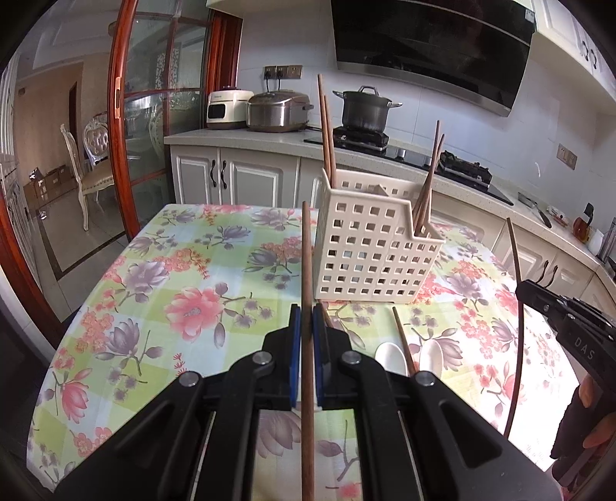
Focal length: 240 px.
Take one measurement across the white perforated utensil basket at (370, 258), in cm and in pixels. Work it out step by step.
Real size ~ 16.2 cm
Edges: (372, 301), (386, 176)
Size in pixels = sqrt((386 - 372)**2 + (301 - 176)**2) = 126 px
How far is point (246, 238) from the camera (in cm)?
40.6
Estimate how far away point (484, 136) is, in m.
0.87
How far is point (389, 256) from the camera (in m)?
0.26
